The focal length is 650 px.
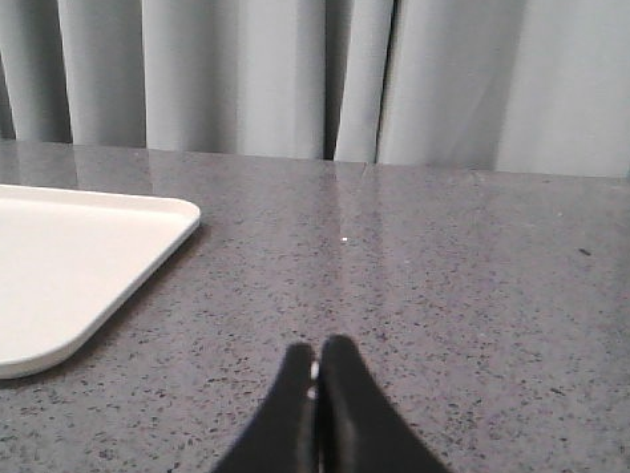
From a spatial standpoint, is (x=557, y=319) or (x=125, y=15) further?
(x=125, y=15)

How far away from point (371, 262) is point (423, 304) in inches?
2.47

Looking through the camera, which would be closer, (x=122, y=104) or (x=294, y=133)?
(x=294, y=133)

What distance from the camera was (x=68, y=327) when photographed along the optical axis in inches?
13.27

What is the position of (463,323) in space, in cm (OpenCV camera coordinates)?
(8.0, 4.7, 35.4)

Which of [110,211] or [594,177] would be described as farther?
[594,177]

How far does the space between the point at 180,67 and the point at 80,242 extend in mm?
275

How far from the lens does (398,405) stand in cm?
28.6

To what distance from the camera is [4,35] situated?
2.179 feet

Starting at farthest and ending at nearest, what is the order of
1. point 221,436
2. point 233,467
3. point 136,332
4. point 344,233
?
point 344,233 → point 136,332 → point 221,436 → point 233,467

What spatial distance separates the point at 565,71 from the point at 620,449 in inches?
17.36

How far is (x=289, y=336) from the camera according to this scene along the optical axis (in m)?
0.337

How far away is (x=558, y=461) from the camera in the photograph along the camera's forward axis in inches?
10.11

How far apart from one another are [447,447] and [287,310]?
129mm

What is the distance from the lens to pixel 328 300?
1.232 feet

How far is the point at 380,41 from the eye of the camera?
60.5 centimetres

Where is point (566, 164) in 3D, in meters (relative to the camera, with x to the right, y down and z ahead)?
(0.247, -0.071, 0.642)

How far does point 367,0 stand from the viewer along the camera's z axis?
0.588 metres

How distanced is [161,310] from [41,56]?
1.495 feet

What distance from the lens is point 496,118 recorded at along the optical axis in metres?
0.657

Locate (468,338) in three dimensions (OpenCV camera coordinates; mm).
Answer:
(79, 52, 341)

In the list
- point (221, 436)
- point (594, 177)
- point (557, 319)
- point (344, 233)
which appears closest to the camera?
point (221, 436)

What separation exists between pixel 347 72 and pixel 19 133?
1.195 ft
